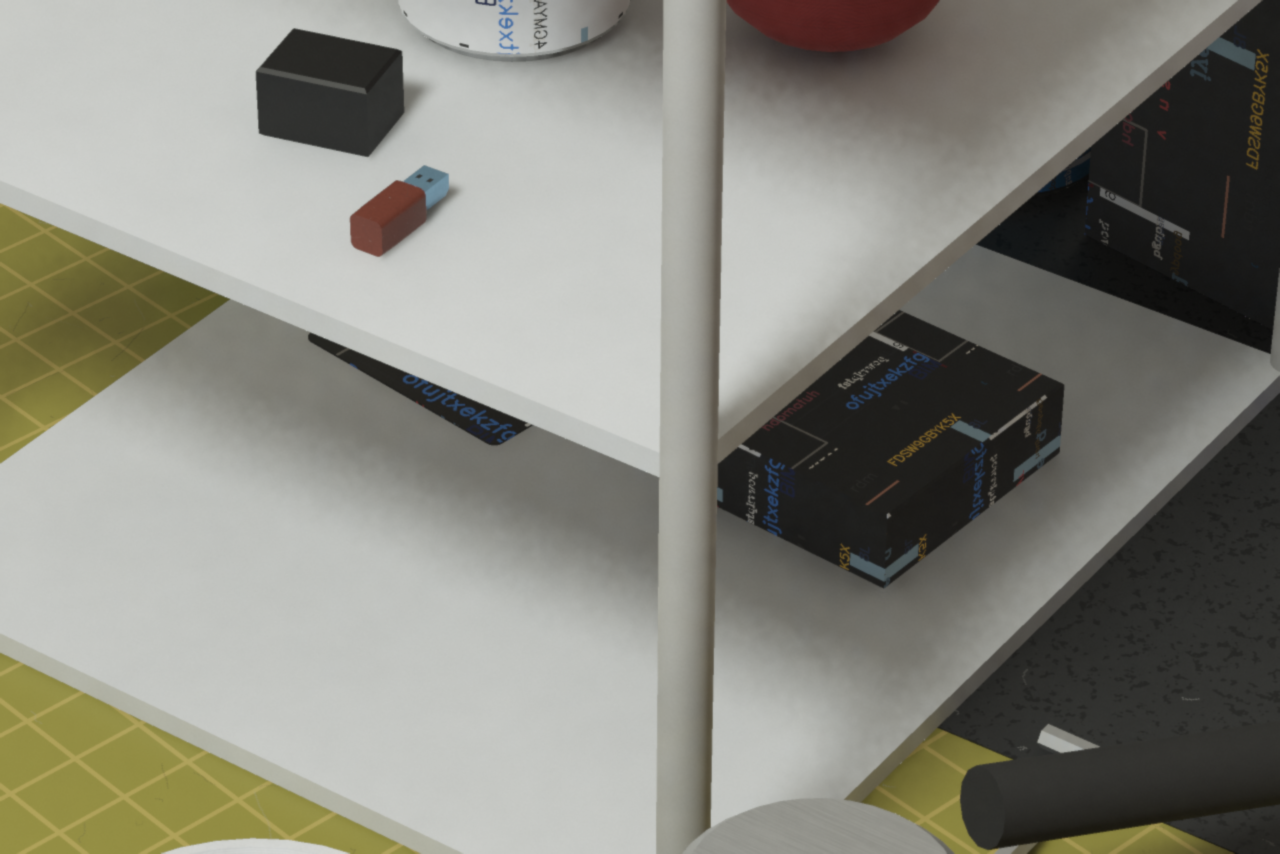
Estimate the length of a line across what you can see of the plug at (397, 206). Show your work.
Real span ≈ 1.3 cm
Edges: (384, 189), (415, 229)
Span in the image = √((415 - 384)² + (229 - 189)²) = 51 px
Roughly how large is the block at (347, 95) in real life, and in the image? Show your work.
Real span ≈ 4.1 cm
Edges: (256, 77), (403, 107)
Span in the image = √((403 - 256)² + (107 - 77)²) = 150 px
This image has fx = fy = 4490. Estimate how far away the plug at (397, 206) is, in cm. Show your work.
Depth = focal length × real span / span in the image = 4490 × 1.3 / 51 = 114.5 cm
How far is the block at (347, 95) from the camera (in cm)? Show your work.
Depth = focal length × real span / span in the image = 4490 × 4.1 / 150 = 122.7 cm
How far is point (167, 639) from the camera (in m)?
1.301
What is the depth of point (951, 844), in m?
1.241
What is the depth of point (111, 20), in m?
1.270
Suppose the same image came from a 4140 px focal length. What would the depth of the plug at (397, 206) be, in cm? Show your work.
Depth = focal length × real span / span in the image = 4140 × 1.3 / 51 = 105.5 cm
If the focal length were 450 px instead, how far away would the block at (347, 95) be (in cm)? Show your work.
Depth = focal length × real span / span in the image = 450 × 4.1 / 150 = 12.3 cm
